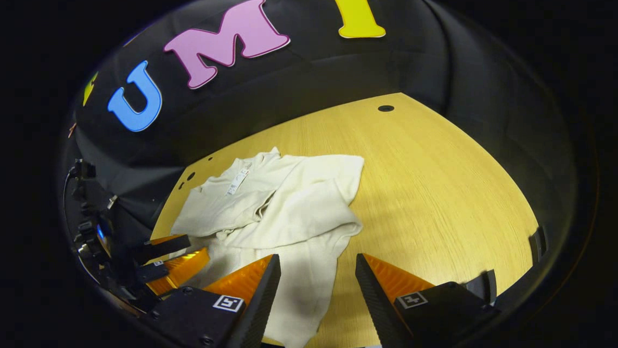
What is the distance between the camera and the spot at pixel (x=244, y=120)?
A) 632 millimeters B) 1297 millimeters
A
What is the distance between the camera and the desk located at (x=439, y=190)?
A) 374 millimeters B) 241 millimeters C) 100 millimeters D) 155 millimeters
B
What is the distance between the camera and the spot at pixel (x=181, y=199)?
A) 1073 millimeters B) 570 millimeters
B
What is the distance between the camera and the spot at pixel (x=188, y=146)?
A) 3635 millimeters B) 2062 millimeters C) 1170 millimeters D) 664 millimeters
D
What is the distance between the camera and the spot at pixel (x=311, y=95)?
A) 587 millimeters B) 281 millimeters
A
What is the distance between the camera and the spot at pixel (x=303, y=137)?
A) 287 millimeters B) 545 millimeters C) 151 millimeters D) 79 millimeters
B
